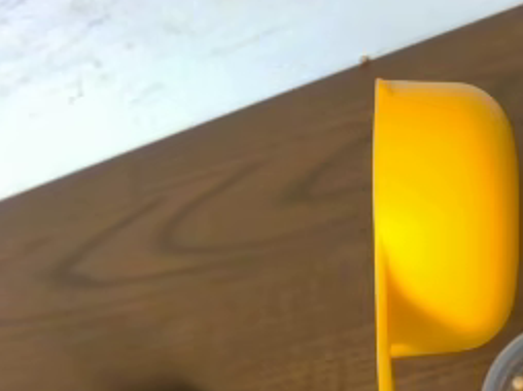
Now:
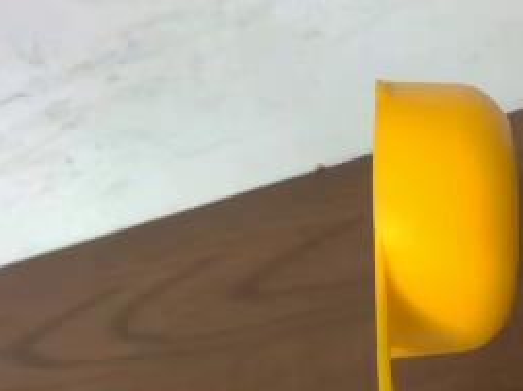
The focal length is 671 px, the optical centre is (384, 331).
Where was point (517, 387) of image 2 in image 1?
out of view
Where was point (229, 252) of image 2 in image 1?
[276, 155]
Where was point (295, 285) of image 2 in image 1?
[352, 183]
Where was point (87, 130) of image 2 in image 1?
[116, 27]
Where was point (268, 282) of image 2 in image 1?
[323, 183]
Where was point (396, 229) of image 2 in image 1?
moved
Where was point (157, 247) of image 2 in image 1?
[196, 156]
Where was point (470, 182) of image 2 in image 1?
moved
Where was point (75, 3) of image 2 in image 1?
out of view
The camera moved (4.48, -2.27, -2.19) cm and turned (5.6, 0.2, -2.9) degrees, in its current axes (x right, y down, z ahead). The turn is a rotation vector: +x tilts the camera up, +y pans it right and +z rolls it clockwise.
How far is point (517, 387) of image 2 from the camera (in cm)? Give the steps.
Same point in image 1: out of view, so can't triangulate
Estimated depth ≈ 38.8 cm
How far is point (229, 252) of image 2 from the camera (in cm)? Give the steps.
Same point in image 1: (276, 155)
Lens distortion: small
Corrected for the turn = (276, 155) rotated by (-5.6, -0.2, 2.9) degrees = (283, 218)
Disparity in x = 283 - 229 = 54 px
Pixels from centre = 283 - 384 = -101 px
Depth = (focal length × move right - pixels from centre × move ahead) / disparity = (671 × 4.48 - (-101) × (-2.19)) / 54 = (3006.08 - 221.19) / 54 = 2784.89 / 54 = 51.6 cm
